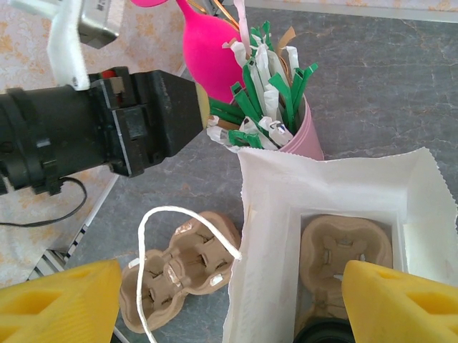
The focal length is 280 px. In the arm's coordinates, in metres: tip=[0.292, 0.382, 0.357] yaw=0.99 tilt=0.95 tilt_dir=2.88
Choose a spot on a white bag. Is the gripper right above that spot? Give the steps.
White bag: at (272, 185)
Spot straight below the gripper: (330, 288)
Gap right in the image: about -0.019 m
Gap up in the image: about 0.081 m
Image right, in the arm's axes = (cos(yaw), sin(yaw)) = (cos(0.99), sin(0.99)) = (0.549, 0.836)
Image up, in the arm's axes = (-sin(yaw), cos(yaw)) = (-0.836, 0.549)
Move = gap right * image right + gap up * image up = -0.019 * (0.549, 0.836) + 0.081 * (-0.836, 0.549) = (-0.078, 0.029) m
Goal = tip + move = (0.292, 0.382) + (-0.078, 0.029) = (0.214, 0.411) m
Distance to move = sqrt((-0.078)^2 + 0.029^2) = 0.083 m
Lined up (within 0.02 m)? 0.083 >= 0.02, so no
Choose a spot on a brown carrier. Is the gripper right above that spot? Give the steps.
Brown carrier: at (343, 246)
Spot straight below the gripper: (330, 288)
Gap right in the image: about 0.022 m
Gap up in the image: about 0.052 m
Image right, in the arm's axes = (cos(yaw), sin(yaw)) = (cos(0.99), sin(0.99)) = (0.549, 0.836)
Image up, in the arm's axes = (-sin(yaw), cos(yaw)) = (-0.836, 0.549)
Move = gap right * image right + gap up * image up = 0.022 * (0.549, 0.836) + 0.052 * (-0.836, 0.549) = (-0.031, 0.047) m
Goal = tip + move = (0.292, 0.382) + (-0.031, 0.047) = (0.261, 0.429) m
Distance to move = sqrt((-0.031)^2 + 0.047^2) = 0.056 m
Lined up (within 0.02 m)? 0.056 >= 0.02, so no
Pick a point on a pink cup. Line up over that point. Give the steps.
Pink cup: at (304, 139)
Spot straight below the gripper: (330, 288)
Gap right in the image: about 0.004 m
Gap up in the image: about 0.157 m
Image right, in the arm's axes = (cos(yaw), sin(yaw)) = (cos(0.99), sin(0.99)) = (0.549, 0.836)
Image up, in the arm's axes = (-sin(yaw), cos(yaw)) = (-0.836, 0.549)
Move = gap right * image right + gap up * image up = 0.004 * (0.549, 0.836) + 0.157 * (-0.836, 0.549) = (-0.129, 0.090) m
Goal = tip + move = (0.292, 0.382) + (-0.129, 0.090) = (0.163, 0.472) m
Distance to move = sqrt((-0.129)^2 + 0.090^2) = 0.157 m
Lined up before moving (within 0.02 m)? 0.157 >= 0.02, so no
